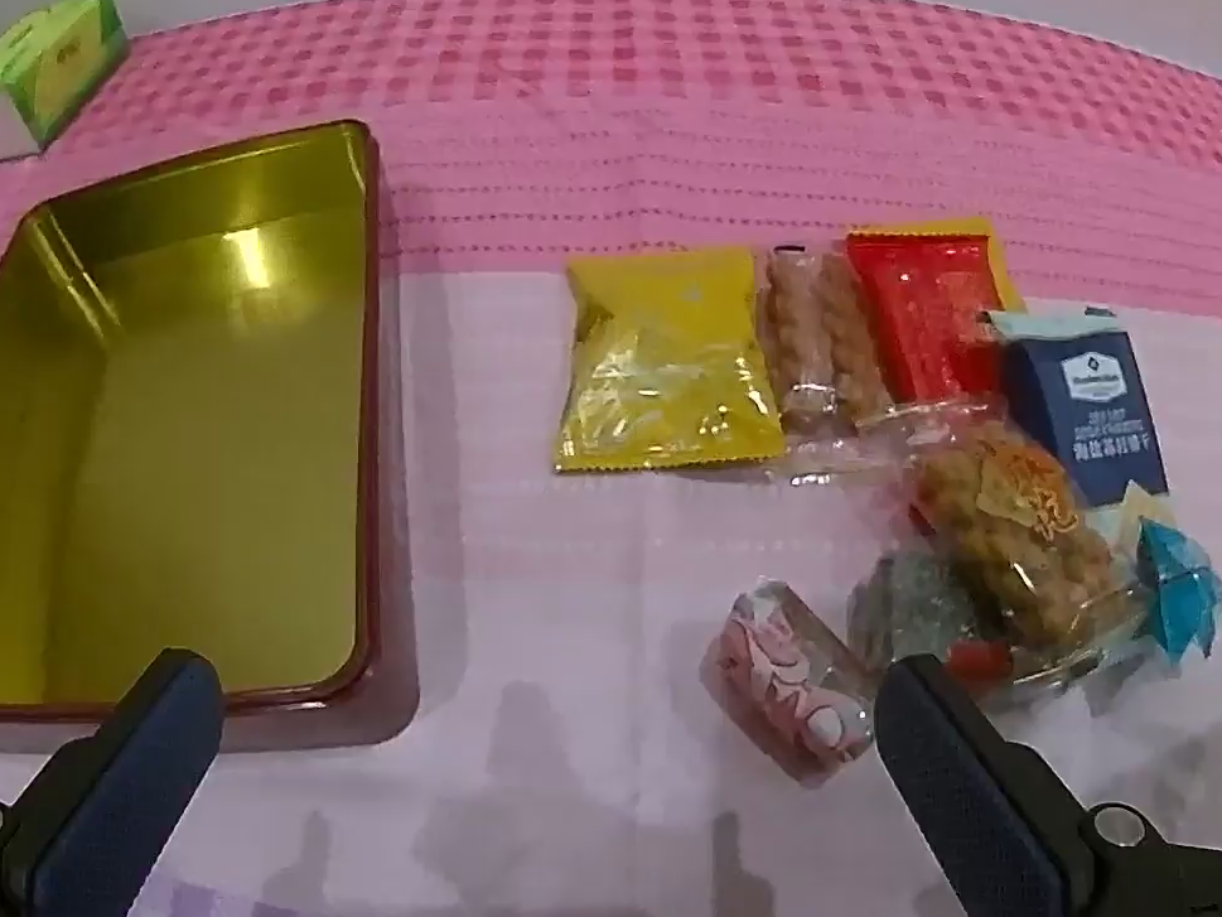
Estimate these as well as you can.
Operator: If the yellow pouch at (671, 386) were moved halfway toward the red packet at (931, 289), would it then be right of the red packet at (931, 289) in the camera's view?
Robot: no
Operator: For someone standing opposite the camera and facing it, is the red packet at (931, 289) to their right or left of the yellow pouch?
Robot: left
